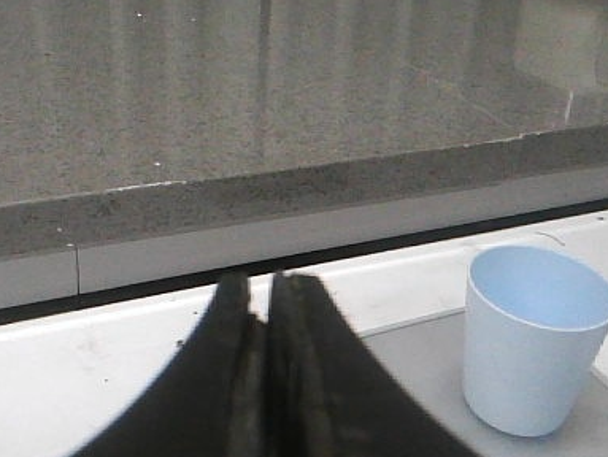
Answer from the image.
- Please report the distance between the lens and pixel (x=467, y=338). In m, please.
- 0.440 m
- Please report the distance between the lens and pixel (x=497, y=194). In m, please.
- 0.696 m
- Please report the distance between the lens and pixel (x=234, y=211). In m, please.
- 0.580 m
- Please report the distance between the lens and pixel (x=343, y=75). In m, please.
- 0.762 m
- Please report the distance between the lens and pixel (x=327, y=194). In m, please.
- 0.608 m
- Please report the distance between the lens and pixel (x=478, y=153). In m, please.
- 0.650 m
